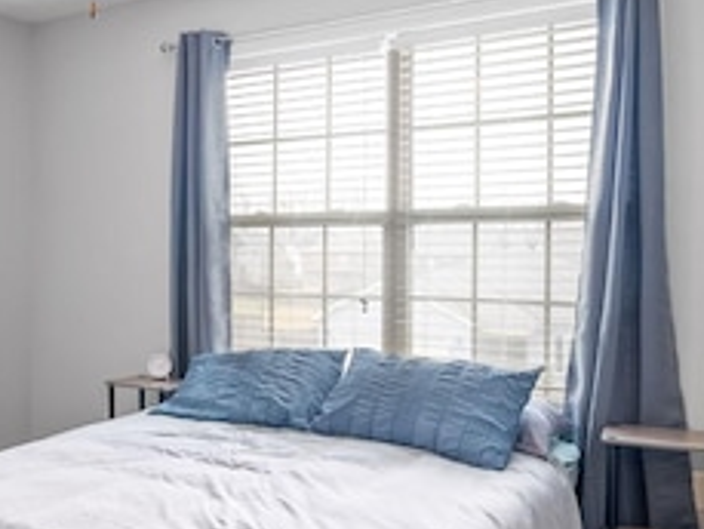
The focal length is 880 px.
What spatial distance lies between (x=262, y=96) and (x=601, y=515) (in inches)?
88.7

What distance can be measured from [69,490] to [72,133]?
9.12ft

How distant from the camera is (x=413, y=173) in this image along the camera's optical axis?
12.9 ft

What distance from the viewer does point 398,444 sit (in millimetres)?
3142

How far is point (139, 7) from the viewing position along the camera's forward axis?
14.5 feet

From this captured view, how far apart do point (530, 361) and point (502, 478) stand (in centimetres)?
95

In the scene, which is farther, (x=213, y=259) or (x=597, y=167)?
(x=213, y=259)

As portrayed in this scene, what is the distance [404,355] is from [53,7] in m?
2.55

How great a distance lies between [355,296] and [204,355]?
2.38 ft

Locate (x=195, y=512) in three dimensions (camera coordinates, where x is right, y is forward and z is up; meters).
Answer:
(-0.41, 2.22, -0.63)

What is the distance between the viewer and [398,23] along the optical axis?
152 inches

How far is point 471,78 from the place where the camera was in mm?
3821

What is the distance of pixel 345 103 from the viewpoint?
406cm

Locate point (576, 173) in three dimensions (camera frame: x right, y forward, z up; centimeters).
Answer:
(81, 368, 35)

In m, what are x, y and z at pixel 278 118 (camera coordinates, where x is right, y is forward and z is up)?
(-0.37, 4.20, 0.69)

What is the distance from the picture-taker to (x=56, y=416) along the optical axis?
15.4 ft

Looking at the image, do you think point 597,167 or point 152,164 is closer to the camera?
point 597,167

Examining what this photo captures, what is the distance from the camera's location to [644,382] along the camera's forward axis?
3471 millimetres

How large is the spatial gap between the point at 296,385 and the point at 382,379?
34cm

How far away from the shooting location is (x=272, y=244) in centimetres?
423
